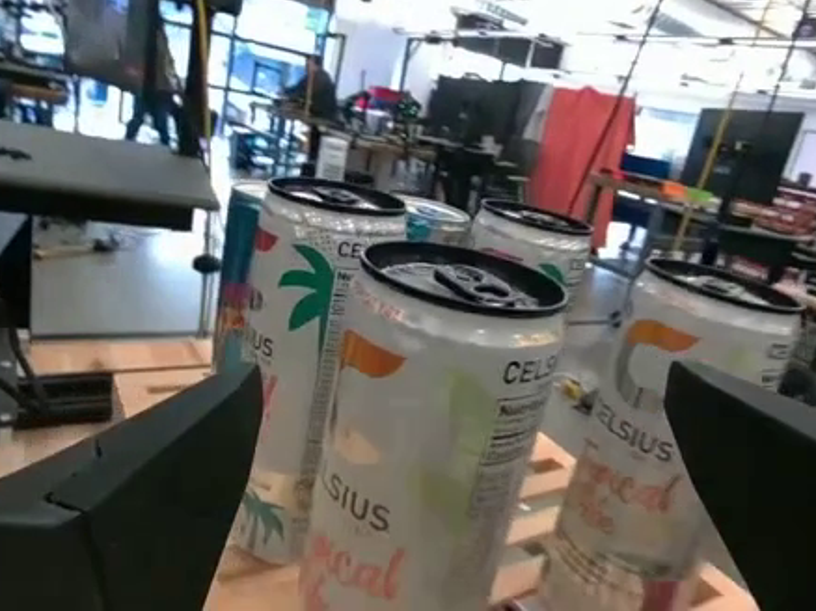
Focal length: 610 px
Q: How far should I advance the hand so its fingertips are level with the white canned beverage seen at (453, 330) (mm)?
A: 27 millimeters.
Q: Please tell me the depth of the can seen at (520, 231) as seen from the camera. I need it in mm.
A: Estimated at 277 millimeters.
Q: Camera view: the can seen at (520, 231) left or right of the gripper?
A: Looks like right.
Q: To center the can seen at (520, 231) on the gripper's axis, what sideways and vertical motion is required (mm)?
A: Go 38 millimeters to the right and 21 millimeters down.
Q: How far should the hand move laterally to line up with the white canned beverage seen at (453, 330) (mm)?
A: Roughly 2 millimeters to the left.
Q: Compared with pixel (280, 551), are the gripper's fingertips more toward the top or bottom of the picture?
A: The gripper's fingertips are closer to the top edge than pixel (280, 551).
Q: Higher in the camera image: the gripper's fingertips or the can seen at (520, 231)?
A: In the camera image, the can seen at (520, 231) appears higher than the gripper's fingertips.
